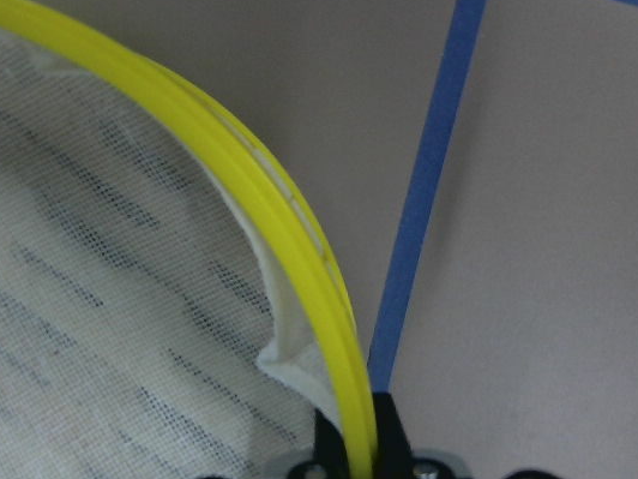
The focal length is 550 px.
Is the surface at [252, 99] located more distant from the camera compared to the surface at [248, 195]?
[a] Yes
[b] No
a
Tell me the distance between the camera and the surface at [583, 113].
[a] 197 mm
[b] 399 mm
a
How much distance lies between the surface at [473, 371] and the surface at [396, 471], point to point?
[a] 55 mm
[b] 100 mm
b
